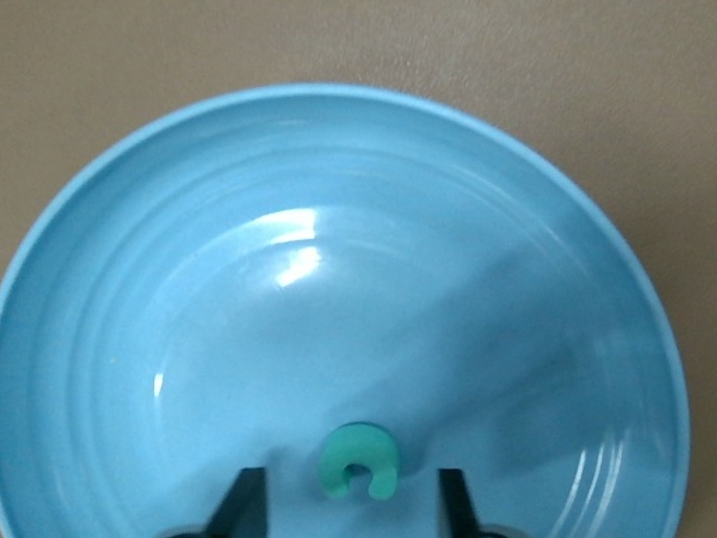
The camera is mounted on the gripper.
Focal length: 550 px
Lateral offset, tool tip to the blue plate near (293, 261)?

1.7 cm to the left

